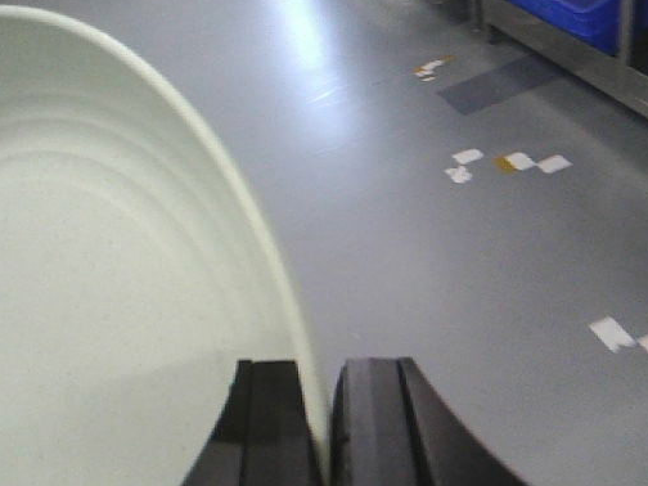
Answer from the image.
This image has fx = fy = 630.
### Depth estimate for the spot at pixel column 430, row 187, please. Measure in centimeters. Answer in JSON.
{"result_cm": 163.0}

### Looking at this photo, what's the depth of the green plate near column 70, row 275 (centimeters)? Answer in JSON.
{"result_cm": 20.4}

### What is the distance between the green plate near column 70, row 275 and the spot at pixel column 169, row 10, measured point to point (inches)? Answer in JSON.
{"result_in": 122.8}

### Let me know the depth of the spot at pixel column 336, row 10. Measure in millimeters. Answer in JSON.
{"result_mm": 2554}

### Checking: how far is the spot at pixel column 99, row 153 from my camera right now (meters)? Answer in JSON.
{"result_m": 0.201}

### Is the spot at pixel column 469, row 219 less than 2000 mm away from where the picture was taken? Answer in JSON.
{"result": true}

